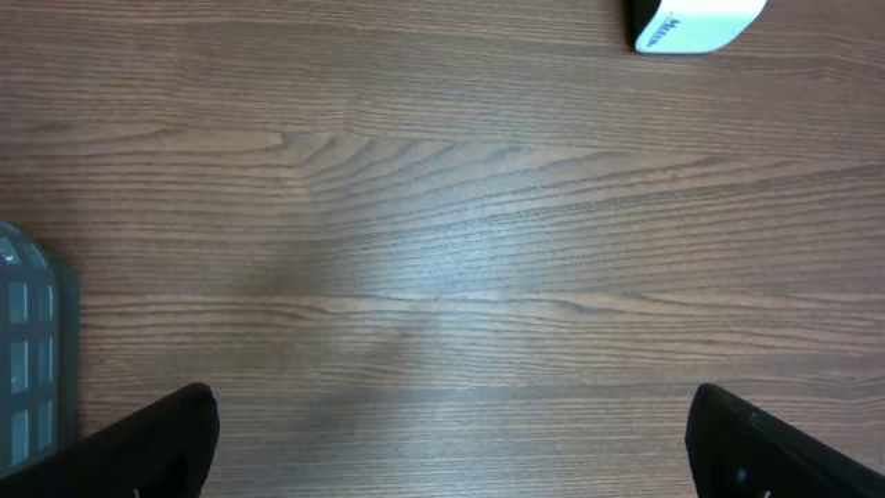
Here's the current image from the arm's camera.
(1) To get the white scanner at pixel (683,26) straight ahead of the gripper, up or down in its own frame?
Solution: Shift up.
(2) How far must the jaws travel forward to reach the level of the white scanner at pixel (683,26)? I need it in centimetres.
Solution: Roughly 32.8 centimetres.
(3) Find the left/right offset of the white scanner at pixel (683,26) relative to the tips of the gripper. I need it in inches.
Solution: Around 7.5 inches to the right.
